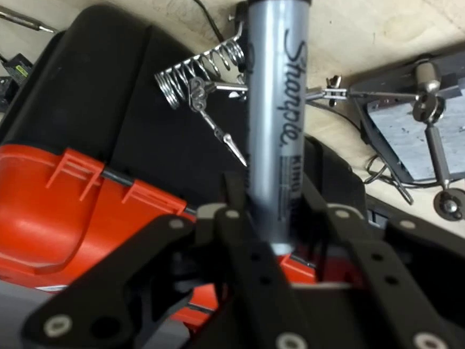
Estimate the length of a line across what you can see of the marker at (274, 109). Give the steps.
True span: about 1.9 cm
Edge pixels: (248, 108), (304, 111)
Span in pixels = sqrt((304 - 248)^2 + (111 - 108)^2) = 56 px
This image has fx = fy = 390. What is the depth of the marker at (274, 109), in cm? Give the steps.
Depth = focal length * true span / span in pixels = 390 * 1.9 / 56 = 13.2 cm
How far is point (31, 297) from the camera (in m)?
0.51
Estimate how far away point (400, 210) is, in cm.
61.5
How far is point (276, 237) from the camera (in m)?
0.14
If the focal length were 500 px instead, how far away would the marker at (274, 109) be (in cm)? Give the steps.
Depth = focal length * true span / span in pixels = 500 * 1.9 / 56 = 17.0 cm
